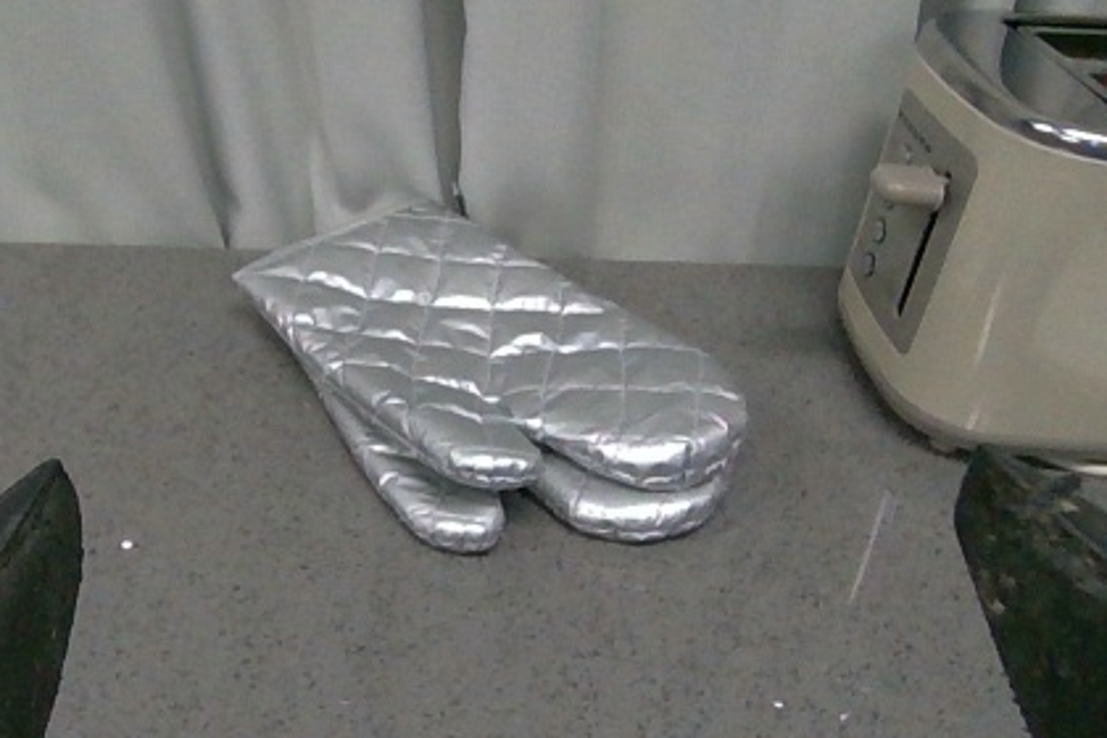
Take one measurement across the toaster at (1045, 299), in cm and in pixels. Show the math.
True span ≈ 23.0 cm
Edge pixels: (1045, 17), (1045, 457)
Apparent span = 457 − 17 = 440 px
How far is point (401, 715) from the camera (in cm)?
40.2
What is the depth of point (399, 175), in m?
0.659
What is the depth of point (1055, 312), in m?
0.470
